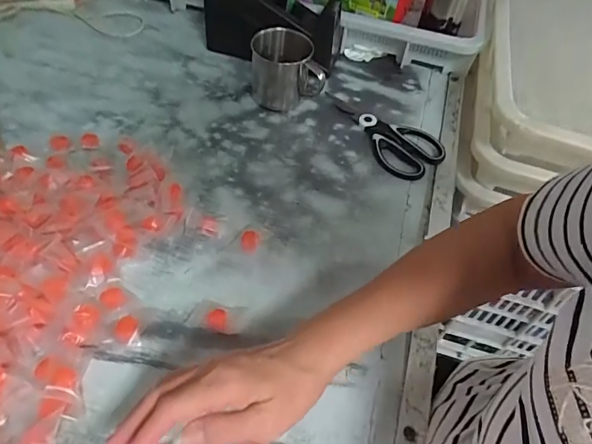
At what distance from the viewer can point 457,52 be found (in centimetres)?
64.2

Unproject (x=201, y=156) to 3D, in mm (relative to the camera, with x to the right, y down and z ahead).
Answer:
(-116, -81, 538)

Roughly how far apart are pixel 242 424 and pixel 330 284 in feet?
0.628

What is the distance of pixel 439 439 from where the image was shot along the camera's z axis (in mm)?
343

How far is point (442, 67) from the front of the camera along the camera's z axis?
69.8 centimetres

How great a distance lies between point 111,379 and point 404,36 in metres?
0.583

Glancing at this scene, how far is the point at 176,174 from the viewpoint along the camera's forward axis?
50.5 centimetres

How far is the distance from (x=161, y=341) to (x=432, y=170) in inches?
14.71

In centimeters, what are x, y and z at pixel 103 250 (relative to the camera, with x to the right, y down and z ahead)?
(-18.8, 2.7, 42.5)

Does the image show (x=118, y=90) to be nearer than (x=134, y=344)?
No

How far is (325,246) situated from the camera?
47.6cm

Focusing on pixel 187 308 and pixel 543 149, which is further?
pixel 543 149

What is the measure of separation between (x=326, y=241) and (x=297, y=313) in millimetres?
94

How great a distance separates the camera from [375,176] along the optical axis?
1.784ft

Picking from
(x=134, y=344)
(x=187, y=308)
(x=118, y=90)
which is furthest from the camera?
(x=118, y=90)

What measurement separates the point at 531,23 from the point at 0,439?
2.529 feet

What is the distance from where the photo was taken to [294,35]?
23.21 inches

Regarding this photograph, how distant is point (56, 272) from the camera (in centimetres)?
39.8

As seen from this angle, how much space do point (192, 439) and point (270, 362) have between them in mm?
70

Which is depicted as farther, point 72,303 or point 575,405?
point 72,303

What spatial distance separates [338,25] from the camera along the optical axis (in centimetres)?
64.0

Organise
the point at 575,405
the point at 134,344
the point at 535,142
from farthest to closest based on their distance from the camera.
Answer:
the point at 535,142 > the point at 134,344 > the point at 575,405

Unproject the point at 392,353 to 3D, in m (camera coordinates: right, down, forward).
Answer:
(0.089, 0.122, 0.404)
